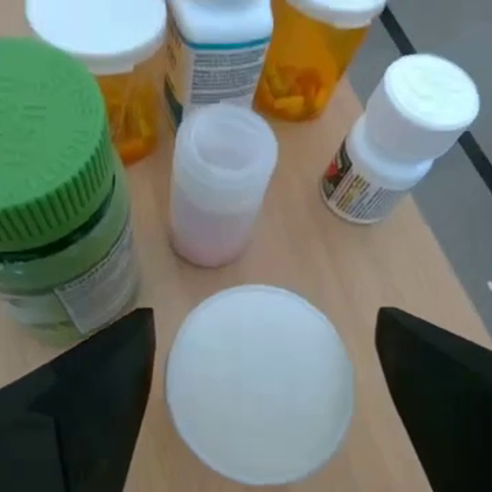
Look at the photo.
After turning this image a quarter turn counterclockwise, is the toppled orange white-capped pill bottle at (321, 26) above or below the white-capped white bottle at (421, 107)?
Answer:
Below
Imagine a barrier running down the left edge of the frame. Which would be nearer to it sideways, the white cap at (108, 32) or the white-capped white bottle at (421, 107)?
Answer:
The white cap
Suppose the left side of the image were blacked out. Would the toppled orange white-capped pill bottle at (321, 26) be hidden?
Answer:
No
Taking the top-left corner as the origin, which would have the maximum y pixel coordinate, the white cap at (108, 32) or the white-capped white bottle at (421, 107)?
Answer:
The white-capped white bottle
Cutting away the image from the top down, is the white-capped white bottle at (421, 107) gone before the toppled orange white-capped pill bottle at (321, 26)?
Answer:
No
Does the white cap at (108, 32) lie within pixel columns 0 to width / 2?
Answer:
Yes
